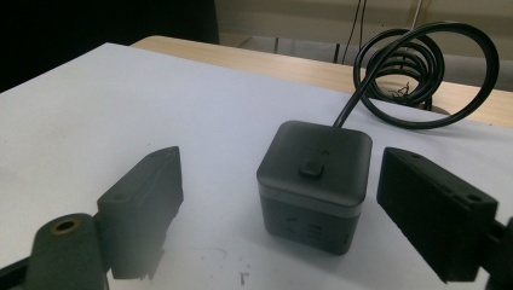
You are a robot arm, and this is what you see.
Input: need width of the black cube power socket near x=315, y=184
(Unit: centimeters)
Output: Around 5.8 centimeters.
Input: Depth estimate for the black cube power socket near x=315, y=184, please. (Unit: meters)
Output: Around 0.140 meters.
